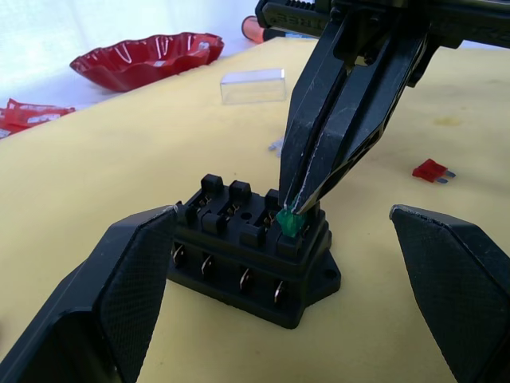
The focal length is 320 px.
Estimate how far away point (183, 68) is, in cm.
45.3
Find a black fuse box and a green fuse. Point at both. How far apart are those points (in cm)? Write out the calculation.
Black fuse box: at (246, 255), depth ≈ 12.6 cm
Green fuse: at (289, 223), depth ≈ 11.7 cm
Offset across the image ≈ 2.1 cm
Depth offset = 12.6 − 11.7 = 0.9 cm
Distance = √(offset across the image² + depth offset²) = √(2.1² + 0.9²) = 2.3 cm
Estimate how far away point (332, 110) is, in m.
0.102
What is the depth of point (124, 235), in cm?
7.1
